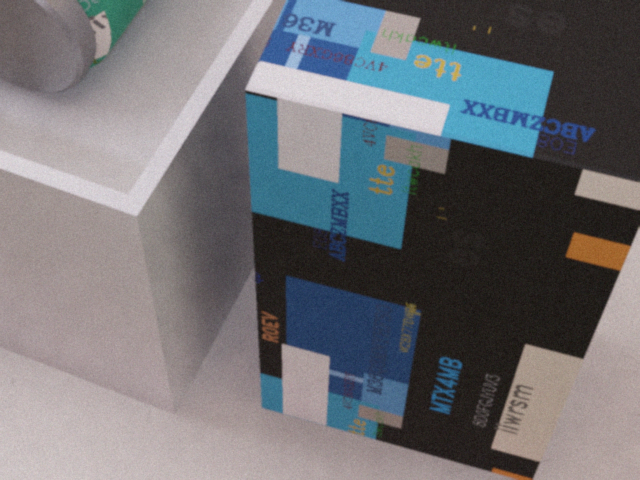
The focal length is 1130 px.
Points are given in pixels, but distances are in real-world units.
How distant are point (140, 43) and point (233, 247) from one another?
14.6 centimetres

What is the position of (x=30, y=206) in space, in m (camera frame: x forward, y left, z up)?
(0.329, 0.084, 0.010)

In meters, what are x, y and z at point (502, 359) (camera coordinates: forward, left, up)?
(0.335, -0.054, -0.035)

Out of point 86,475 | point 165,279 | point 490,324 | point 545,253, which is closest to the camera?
point 545,253

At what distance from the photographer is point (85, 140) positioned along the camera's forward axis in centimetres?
47.7

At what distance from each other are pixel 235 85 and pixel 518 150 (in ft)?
0.39

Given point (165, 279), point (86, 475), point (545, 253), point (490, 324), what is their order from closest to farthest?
point (545, 253), point (490, 324), point (165, 279), point (86, 475)

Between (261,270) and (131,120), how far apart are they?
17.3 centimetres

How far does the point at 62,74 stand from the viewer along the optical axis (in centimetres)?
46.8

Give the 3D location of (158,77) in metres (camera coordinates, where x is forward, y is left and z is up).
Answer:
(0.499, 0.071, 0.072)

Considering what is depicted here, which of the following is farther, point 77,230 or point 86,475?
point 86,475

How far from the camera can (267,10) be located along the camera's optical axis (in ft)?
1.18

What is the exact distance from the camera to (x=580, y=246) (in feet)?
0.93

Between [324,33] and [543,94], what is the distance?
0.185 feet

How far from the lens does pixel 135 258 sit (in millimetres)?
328

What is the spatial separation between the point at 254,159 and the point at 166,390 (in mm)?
129

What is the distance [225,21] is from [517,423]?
0.25 m

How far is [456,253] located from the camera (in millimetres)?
300

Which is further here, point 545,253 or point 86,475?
point 86,475

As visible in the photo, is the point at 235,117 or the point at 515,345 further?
the point at 235,117

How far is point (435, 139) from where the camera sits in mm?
267

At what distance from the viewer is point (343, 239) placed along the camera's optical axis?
310mm

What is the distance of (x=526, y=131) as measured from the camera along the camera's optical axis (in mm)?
265
